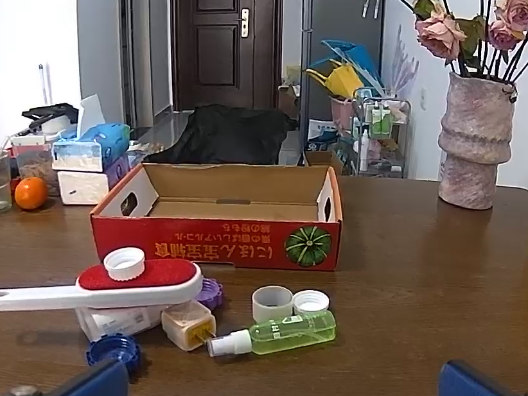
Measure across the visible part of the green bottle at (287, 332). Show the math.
Real span: about 13.0 cm
Opposite edges: (208, 349), (334, 323)
Span in pixels = sqrt((334 - 208)^2 + (349 - 323)^2) = 129 px
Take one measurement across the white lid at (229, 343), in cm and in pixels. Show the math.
Real span: about 4.2 cm
Opposite edges: (208, 348), (250, 340)
Span in pixels = sqrt((250 - 208)^2 + (348 - 340)^2) = 43 px
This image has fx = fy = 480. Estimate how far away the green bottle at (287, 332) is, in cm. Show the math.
Depth = focal length * real span / span in pixels = 480 * 13.0 / 129 = 48.4 cm
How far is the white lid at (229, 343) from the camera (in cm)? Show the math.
Depth = focal length * real span / span in pixels = 480 * 4.2 / 43 = 46.9 cm
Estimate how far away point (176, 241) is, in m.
0.610
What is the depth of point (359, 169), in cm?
240.1
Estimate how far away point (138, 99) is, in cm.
406.8
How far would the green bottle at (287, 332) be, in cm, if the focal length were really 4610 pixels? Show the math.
Depth = focal length * real span / span in pixels = 4610 * 13.0 / 129 = 464.6 cm
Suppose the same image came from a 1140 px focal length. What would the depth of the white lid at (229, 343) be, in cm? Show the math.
Depth = focal length * real span / span in pixels = 1140 * 4.2 / 43 = 111.3 cm
